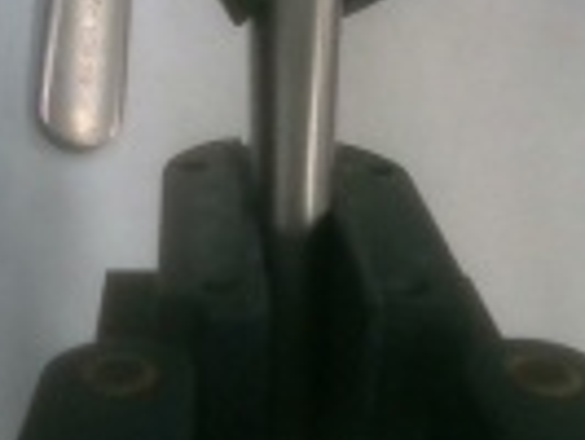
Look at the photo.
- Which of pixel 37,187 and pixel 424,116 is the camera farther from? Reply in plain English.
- Pixel 424,116, by depth.
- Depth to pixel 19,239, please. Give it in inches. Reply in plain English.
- Its depth is about 5.1 inches.
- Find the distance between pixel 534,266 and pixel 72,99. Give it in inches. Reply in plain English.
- My estimate is 3.6 inches.
